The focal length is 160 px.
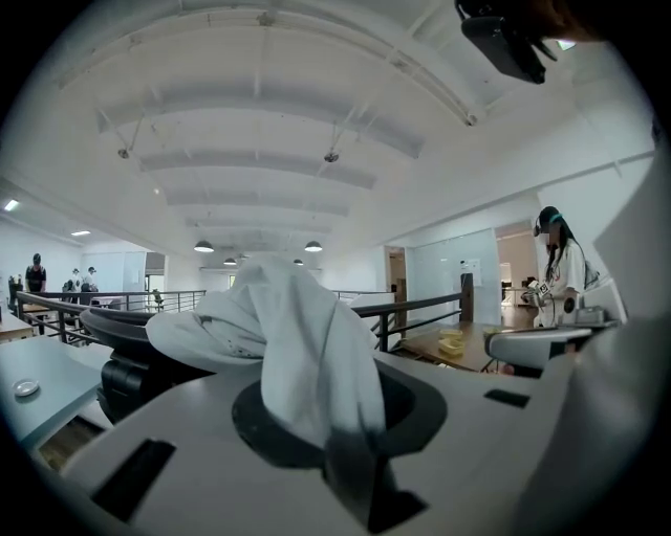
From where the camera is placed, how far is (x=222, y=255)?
6216mm

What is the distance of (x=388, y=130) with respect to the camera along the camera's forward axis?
204.5cm

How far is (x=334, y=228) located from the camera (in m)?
5.928

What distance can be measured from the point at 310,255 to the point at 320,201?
3.601 m

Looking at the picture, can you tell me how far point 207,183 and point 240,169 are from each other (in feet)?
3.680

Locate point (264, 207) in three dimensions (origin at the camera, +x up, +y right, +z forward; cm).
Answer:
(192.1, -214.4, 437.0)

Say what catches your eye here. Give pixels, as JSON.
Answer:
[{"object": "person", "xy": [556, 263]}, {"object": "garment", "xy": [305, 336]}]

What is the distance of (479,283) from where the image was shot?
9.800ft

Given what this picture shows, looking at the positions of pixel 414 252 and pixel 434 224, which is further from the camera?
pixel 414 252

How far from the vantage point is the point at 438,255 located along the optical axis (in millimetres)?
3962

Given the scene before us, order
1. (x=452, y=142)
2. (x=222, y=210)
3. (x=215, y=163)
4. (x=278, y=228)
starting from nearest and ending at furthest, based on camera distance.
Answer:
(x=452, y=142) < (x=215, y=163) < (x=222, y=210) < (x=278, y=228)

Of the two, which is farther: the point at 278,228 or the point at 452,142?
the point at 278,228

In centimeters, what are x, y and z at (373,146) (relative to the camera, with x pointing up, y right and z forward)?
(231.3, 70.3, 242.9)

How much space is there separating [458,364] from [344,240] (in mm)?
4987

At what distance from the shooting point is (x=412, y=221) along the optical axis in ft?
9.453

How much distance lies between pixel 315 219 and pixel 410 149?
3.711 metres

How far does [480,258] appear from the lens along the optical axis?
293.3 cm

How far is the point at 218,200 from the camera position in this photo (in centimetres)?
362.4
